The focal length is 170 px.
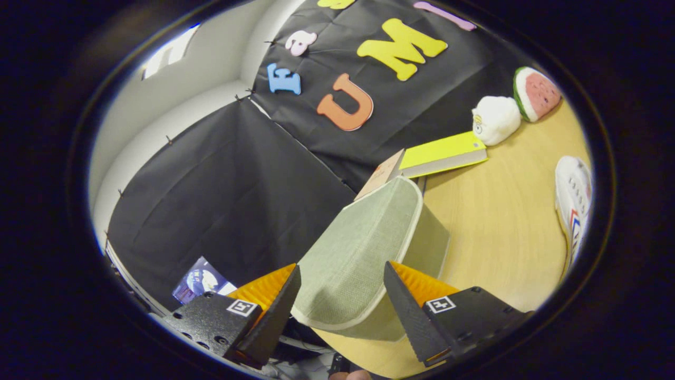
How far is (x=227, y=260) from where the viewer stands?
2.442 feet

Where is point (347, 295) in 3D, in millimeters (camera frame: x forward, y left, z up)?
(137, -5, -113)

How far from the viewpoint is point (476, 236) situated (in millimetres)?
218

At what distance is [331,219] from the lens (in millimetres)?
1007

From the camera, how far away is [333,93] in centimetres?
76.2

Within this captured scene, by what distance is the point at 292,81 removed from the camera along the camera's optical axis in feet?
2.628

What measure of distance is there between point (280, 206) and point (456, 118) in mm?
1042

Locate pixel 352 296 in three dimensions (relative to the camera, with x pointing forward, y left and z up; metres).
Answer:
(0.136, -0.010, -0.114)

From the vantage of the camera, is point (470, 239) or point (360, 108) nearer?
point (470, 239)

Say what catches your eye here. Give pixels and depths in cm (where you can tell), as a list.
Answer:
- yellow-covered book [443, 153]: 40.4 cm
- watermelon-slice plush [538, 92]
- small picture card [201, 279]
- white plush toy [495, 120]
- wooden table [500, 227]
- white shoe [573, 203]

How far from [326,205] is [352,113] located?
2.036 feet

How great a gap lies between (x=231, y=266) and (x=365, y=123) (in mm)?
1193

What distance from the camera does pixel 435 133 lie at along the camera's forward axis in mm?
635

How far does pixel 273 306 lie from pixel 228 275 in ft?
3.365

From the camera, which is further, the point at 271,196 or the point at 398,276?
the point at 271,196

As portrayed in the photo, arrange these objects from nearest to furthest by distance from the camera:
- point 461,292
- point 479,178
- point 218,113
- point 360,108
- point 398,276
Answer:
point 461,292 → point 398,276 → point 479,178 → point 360,108 → point 218,113

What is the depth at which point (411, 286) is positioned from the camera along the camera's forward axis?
3.70 inches

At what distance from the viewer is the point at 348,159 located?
1002 millimetres
